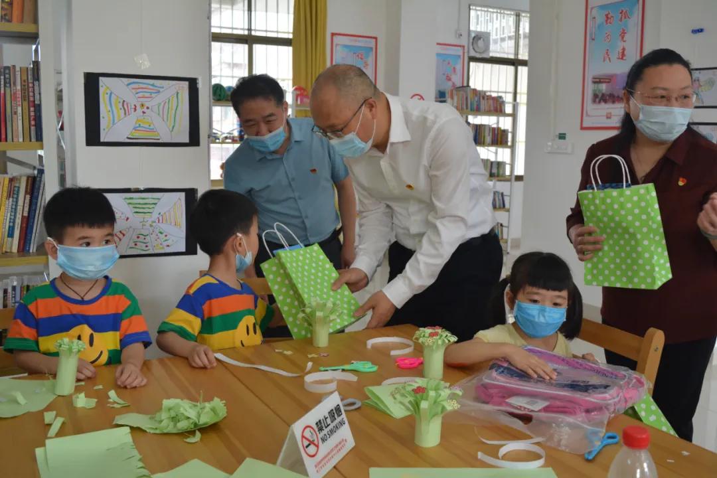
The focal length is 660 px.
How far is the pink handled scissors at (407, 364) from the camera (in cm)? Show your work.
Edges: (395, 363), (422, 363)
Physical size parallel to the image plane ≈ 7.0 cm
Size in pixels = 422 - 395 = 27 px
Depth = focal length × physical size / size in pixels = 660 × 7.0 / 27 = 171.1 cm
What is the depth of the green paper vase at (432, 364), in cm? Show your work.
Edges: (435, 345), (432, 379)
Physical size parallel to the image plane ≈ 8.2 cm
Size in pixels = √((435 - 432)² + (379 - 345)²) = 34 px
Depth = focal length × physical size / size in pixels = 660 × 8.2 / 34 = 159.2 cm
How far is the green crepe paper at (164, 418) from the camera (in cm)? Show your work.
Edges: (116, 416), (226, 415)
Physical size parallel to the image plane ≈ 21.6 cm
Size in pixels = √((226 - 116)² + (416 - 415)²) = 110 px
Depth = focal length × physical size / size in pixels = 660 × 21.6 / 110 = 129.6 cm
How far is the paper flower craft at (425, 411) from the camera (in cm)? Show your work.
Edges: (392, 393), (461, 393)
Physical size parallel to the image plane ≈ 13.0 cm
Size in pixels = 461 - 392 = 69 px
Depth = focal length × physical size / size in pixels = 660 × 13.0 / 69 = 124.3 cm
